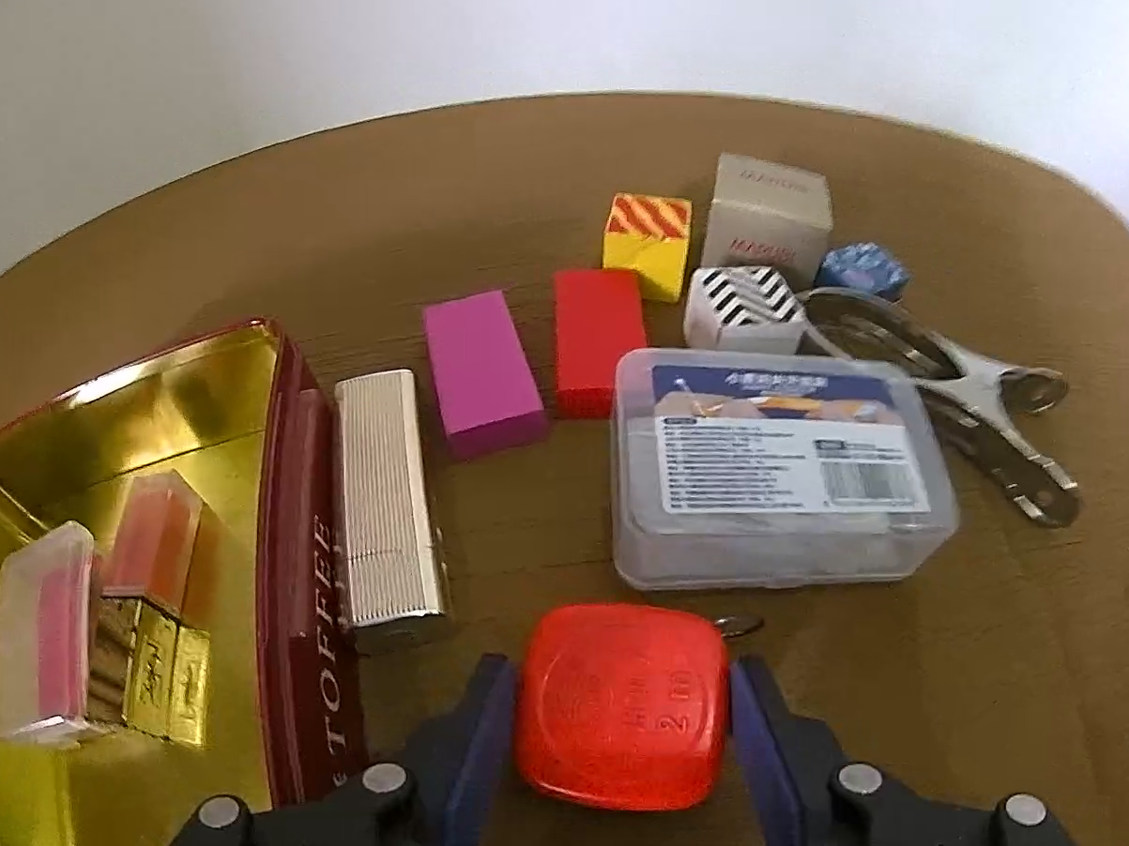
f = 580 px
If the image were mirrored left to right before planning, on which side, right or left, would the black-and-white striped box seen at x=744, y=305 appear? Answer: left
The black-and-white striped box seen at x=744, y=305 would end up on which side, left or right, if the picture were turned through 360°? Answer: right
